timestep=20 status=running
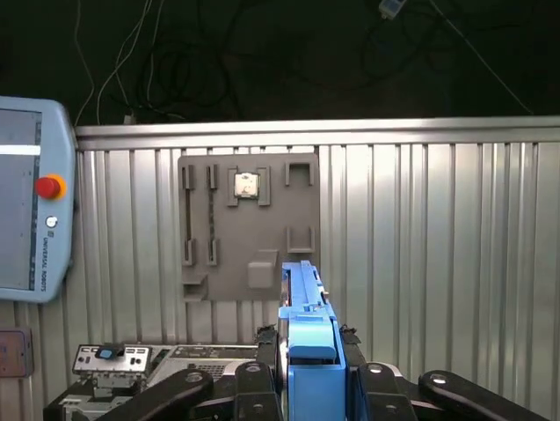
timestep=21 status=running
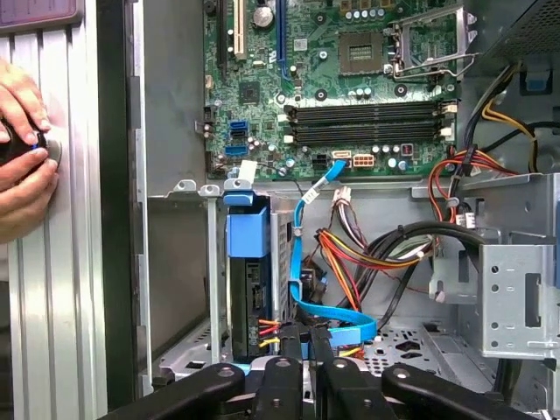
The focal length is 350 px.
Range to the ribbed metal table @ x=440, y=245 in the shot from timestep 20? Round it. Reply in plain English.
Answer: Maybe 51 cm.
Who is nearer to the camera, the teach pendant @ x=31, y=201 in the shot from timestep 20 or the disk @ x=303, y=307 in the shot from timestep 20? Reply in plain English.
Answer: That's the disk.
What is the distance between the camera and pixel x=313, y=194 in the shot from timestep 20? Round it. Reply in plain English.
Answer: Pixel x=313, y=194 in the shot from timestep 20 sits about 51 cm away.
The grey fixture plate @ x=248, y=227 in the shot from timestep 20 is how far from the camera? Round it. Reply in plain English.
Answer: The grey fixture plate @ x=248, y=227 in the shot from timestep 20 sits about 52 cm away.
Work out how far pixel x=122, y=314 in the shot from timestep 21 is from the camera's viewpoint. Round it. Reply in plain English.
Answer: Approximately 21 cm.
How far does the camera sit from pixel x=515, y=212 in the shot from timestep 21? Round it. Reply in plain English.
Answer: 21 cm from the camera.
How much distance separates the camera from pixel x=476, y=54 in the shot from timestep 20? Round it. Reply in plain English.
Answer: About 128 cm.
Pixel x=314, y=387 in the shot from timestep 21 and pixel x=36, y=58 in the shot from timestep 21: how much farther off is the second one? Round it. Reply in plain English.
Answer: by 29 cm
